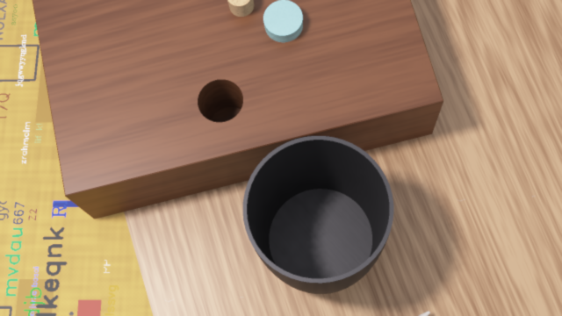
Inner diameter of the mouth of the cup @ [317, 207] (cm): 6.6
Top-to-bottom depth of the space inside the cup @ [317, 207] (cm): 7.3
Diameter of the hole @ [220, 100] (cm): 2.4
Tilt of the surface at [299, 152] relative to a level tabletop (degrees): 89
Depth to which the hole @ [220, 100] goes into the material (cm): 4.1
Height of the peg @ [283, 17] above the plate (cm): 0.8
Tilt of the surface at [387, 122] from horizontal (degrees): 90
